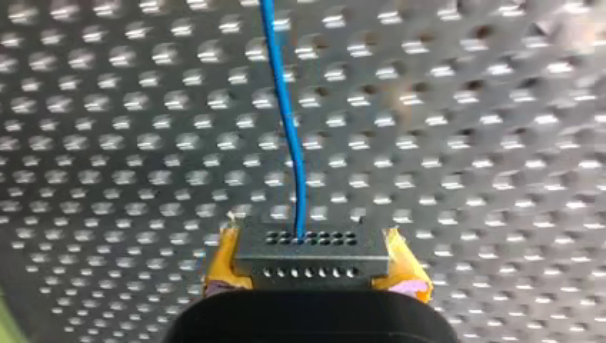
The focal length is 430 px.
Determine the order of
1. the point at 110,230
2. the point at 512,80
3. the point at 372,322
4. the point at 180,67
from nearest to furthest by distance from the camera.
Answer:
the point at 372,322 → the point at 512,80 → the point at 180,67 → the point at 110,230

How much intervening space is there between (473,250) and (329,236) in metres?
0.116

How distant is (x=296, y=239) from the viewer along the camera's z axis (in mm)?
119

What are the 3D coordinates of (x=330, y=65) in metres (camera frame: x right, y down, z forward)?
(0.010, -0.046, 0.168)

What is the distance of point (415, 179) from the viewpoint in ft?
0.628

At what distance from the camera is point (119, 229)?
9.49 inches

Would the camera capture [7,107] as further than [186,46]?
Yes

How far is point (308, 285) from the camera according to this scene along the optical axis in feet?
0.373

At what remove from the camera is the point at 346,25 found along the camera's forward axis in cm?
15.9

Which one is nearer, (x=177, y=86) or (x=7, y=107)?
(x=177, y=86)

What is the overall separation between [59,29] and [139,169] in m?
0.070

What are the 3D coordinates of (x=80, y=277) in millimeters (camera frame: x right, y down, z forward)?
(-141, 60, 272)

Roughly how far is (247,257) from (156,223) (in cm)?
14.0

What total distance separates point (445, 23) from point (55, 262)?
0.257 metres

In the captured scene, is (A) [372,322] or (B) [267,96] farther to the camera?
(B) [267,96]

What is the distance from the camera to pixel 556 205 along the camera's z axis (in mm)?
185

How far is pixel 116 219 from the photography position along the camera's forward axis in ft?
0.776

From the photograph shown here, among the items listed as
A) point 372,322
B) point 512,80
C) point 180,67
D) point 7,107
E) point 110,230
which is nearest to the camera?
point 372,322

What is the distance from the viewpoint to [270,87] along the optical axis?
17.8 centimetres

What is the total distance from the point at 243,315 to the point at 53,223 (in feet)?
0.702

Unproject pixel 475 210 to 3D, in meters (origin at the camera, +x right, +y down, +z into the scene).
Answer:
(0.077, 0.012, 0.194)

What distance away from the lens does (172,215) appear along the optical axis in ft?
0.749

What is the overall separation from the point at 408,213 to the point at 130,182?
13.9 centimetres
